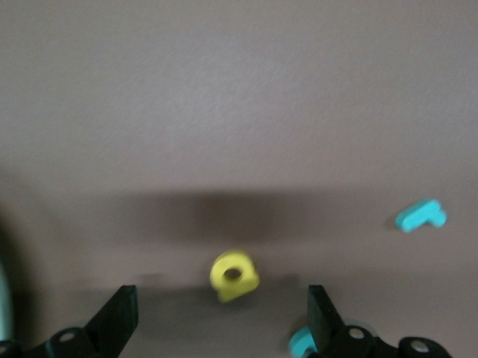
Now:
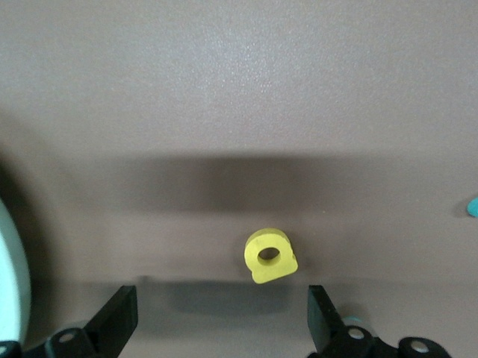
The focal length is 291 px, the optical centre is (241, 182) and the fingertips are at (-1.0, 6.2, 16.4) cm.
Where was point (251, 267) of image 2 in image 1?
[217, 286]
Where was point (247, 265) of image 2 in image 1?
[214, 284]
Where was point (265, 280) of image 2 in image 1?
[229, 298]
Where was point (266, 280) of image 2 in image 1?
[230, 298]
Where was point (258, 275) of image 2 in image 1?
[223, 293]
